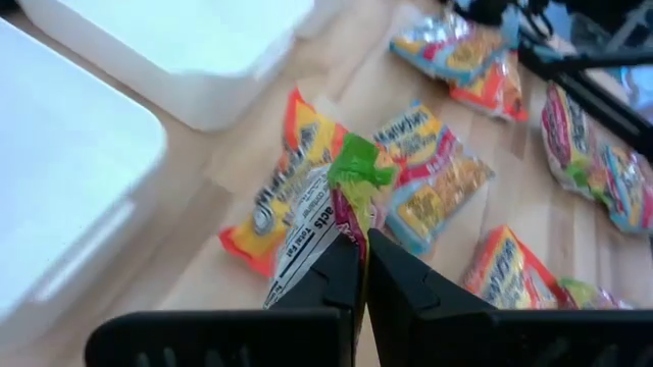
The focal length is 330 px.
which is deeper the spot at (59,144) or the spot at (179,302)
Tell me briefly.
The spot at (179,302) is further.
For the spot at (567,106) and the spot at (373,255), how much farther from the camera is the first? Tell me briefly.
By about 33.8 cm.
Which one is more in the foreground, the spot at (521,225) or the spot at (435,264)? Tell me briefly.
The spot at (435,264) sits closer.
Give the depth of the spot at (42,79) relative to the camera. Tell me briefly.
Approximately 17.0 cm.
